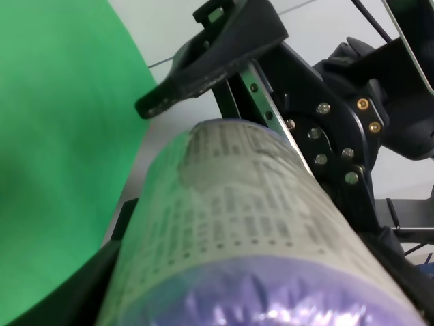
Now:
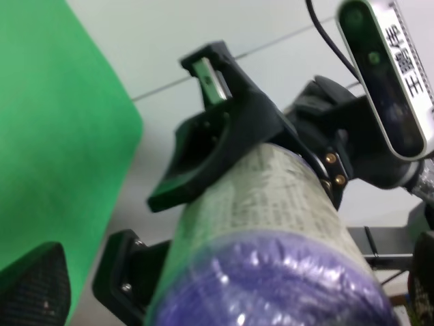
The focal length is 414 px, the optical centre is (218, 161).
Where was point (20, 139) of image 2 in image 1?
[35, 100]
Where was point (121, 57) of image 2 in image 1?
[137, 19]
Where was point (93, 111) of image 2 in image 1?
[108, 75]
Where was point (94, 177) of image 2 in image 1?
[109, 142]
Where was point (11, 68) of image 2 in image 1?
[24, 26]
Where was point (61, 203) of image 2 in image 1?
[76, 167]
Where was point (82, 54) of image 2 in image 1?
[97, 15]
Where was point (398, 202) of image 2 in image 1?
[417, 177]
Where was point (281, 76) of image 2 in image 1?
[302, 42]
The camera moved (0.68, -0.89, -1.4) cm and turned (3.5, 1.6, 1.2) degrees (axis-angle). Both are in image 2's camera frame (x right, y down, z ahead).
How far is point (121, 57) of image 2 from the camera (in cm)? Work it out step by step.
In image 1: (137, 19)
Lens distortion: small
Corrected for the turn = (137, 19) rotated by (-3.5, -1.6, -1.2) degrees = (124, 48)
Disparity in y = 48 - 57 = -9 px, too small to triangulate
Depth by eye ≈ 68.0 cm
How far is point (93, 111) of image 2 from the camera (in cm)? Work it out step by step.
In image 1: (108, 75)
Lens distortion: small
Corrected for the turn = (108, 75) rotated by (-3.5, -1.6, -1.2) degrees = (95, 103)
Disparity in y = 103 - 111 = -8 px, too small to triangulate
Depth by eye ≈ 56.9 cm
